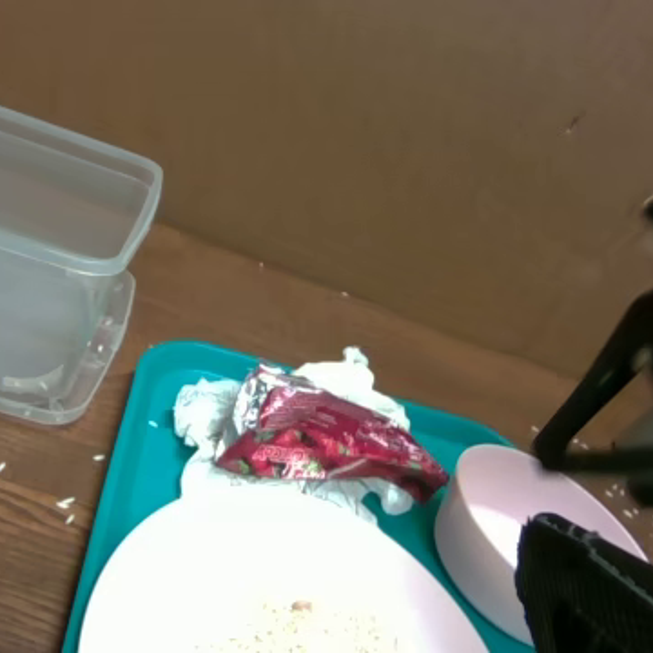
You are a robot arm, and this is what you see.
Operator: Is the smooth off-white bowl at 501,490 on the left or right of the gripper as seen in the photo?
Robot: right
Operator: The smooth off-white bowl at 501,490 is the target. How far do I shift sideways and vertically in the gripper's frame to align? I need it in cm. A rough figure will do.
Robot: 15 cm to the right and 15 cm down
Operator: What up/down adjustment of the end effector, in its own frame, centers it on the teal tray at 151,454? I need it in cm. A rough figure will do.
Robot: 14 cm down
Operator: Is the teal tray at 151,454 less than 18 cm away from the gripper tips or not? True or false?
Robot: false
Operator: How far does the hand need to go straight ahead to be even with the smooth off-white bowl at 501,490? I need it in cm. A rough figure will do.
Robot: 19 cm
